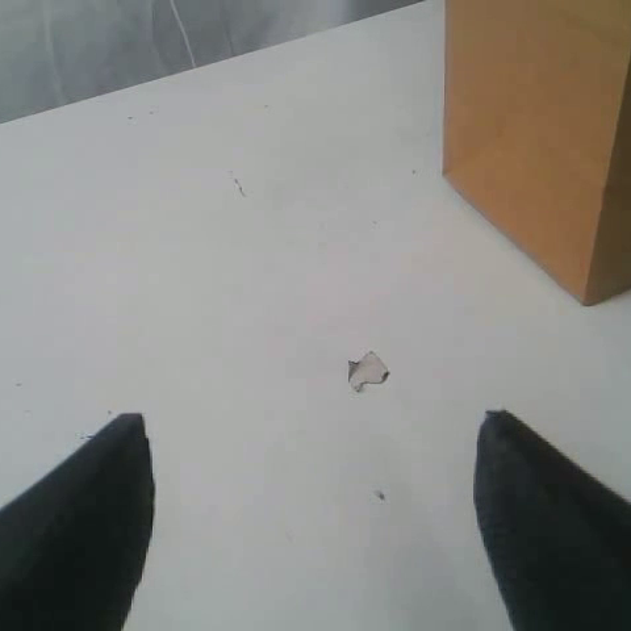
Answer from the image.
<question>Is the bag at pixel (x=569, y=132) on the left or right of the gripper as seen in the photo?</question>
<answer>right</answer>
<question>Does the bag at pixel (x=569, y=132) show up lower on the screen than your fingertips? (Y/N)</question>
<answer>N</answer>
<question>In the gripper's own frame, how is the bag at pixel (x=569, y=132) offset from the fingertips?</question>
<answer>right: 11.8cm / up: 3.4cm / forward: 20.0cm</answer>
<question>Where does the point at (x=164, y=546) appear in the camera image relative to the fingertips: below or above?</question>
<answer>below</answer>
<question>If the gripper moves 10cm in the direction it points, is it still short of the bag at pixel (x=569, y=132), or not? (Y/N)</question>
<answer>Y</answer>
